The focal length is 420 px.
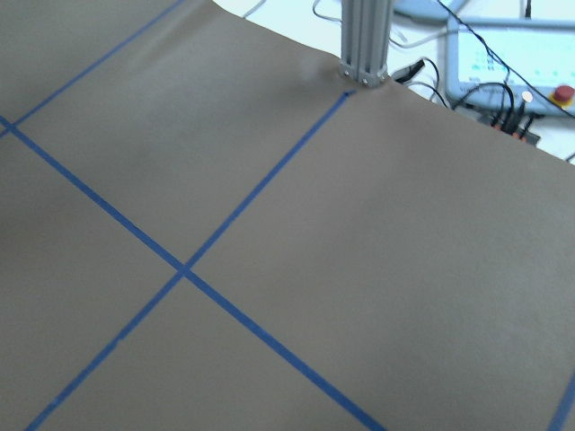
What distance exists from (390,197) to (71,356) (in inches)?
16.16

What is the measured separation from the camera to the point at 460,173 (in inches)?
20.82

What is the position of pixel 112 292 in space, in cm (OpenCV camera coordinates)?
(-20.7, 9.2, 48.8)

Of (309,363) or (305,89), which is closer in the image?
(309,363)

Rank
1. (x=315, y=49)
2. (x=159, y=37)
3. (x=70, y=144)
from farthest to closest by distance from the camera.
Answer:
1. (x=159, y=37)
2. (x=315, y=49)
3. (x=70, y=144)

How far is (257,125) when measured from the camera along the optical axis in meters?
0.603

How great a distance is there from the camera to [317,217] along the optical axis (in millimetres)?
515

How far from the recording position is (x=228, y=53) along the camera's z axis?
689 millimetres

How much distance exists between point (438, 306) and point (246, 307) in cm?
20.9

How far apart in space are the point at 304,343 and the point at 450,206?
9.54 inches

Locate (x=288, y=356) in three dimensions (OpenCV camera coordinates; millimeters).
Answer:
(0, 149, 433)

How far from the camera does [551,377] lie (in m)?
0.400

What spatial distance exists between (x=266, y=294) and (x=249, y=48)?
0.428 meters

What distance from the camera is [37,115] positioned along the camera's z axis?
65.8 centimetres

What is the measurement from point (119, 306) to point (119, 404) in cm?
10.6

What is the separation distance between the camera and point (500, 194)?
20.01 inches

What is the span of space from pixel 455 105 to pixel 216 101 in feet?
1.273

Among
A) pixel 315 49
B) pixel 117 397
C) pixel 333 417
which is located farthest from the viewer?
pixel 315 49

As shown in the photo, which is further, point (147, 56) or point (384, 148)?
point (147, 56)

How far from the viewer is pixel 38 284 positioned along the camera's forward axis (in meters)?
0.502

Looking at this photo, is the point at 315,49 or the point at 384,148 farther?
the point at 315,49

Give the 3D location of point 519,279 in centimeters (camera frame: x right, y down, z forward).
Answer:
(25.2, 7.2, 45.2)

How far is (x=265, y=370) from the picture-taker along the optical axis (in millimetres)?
428
